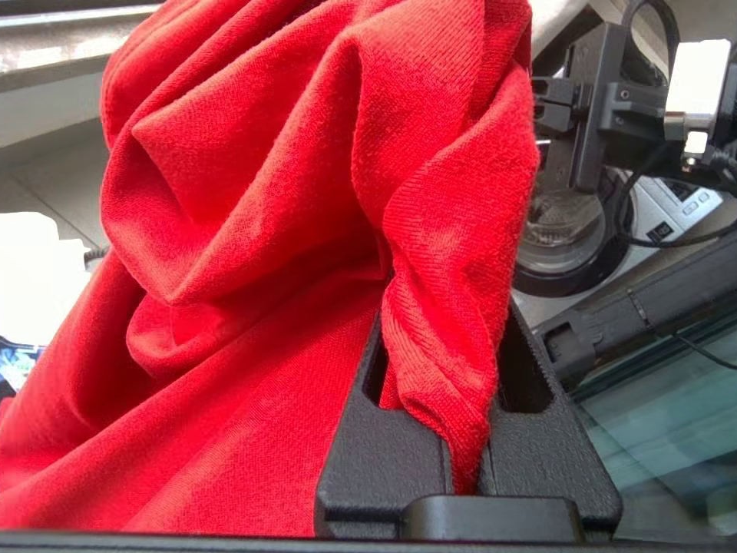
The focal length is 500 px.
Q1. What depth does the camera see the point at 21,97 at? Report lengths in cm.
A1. Approximately 90.2 centimeters.

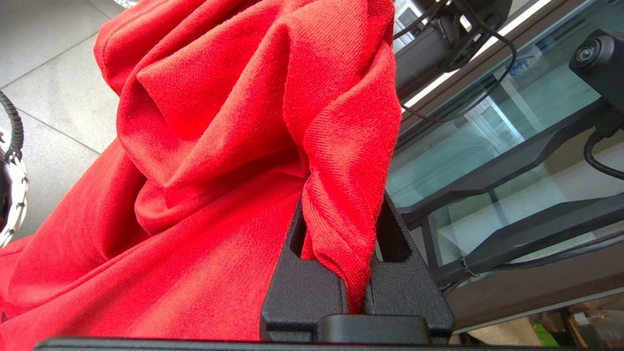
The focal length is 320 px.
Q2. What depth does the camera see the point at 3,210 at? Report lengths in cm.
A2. Approximately 47.7 centimeters.

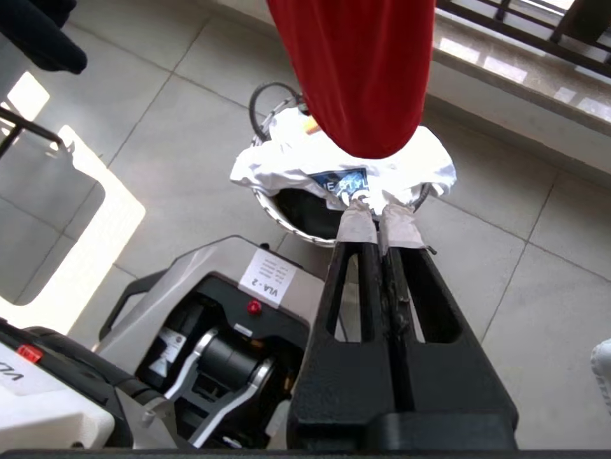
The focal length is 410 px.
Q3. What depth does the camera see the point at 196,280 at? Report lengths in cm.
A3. Approximately 91.5 centimeters.

